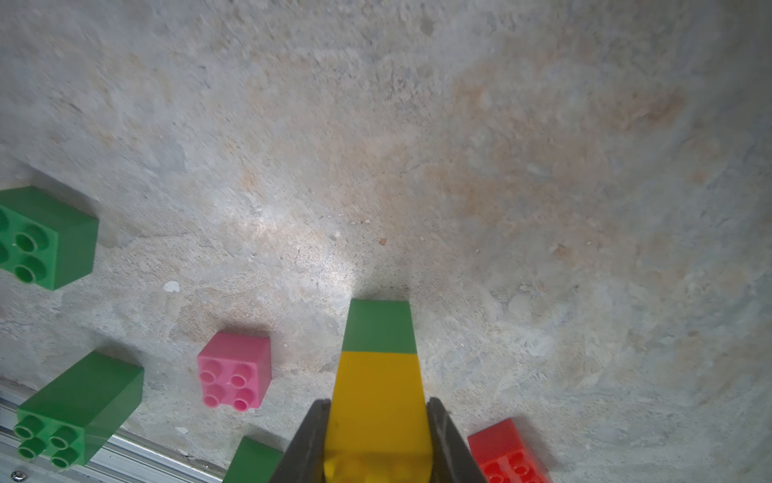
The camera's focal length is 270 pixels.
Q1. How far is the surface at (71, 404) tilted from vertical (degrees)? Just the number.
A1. 7

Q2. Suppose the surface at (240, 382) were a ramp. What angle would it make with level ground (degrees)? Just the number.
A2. 7

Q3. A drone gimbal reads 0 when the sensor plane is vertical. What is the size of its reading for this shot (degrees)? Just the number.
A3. 68

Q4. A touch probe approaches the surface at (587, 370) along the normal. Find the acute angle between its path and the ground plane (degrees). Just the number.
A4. 90

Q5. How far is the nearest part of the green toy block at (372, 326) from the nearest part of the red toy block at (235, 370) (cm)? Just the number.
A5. 5.2

